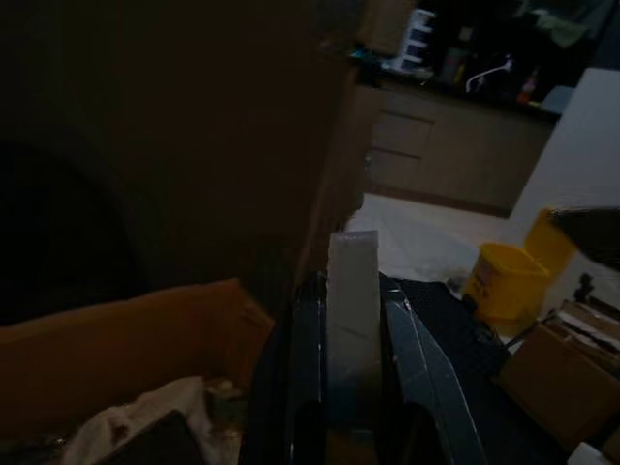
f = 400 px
Query: Say which is nearer to the lens: the surface at (x=138, y=305) or the white scrap at (x=351, y=321).
Result: the white scrap at (x=351, y=321)
Query: please estimate depth for the surface at (x=316, y=335)
Result: 0.077 meters
Query: From where the camera stands, is the surface at (x=360, y=285) or the surface at (x=92, y=421) closer?
Result: the surface at (x=360, y=285)
Query: Estimate the camera's range to the surface at (x=375, y=36).
Result: 0.522 meters
Query: In this picture, how far from the camera is the surface at (x=230, y=441)?
Result: 0.492 meters
Query: Kindly provide the distance between the white scrap at (x=351, y=321) and the surface at (x=291, y=399).
Result: 0.021 meters
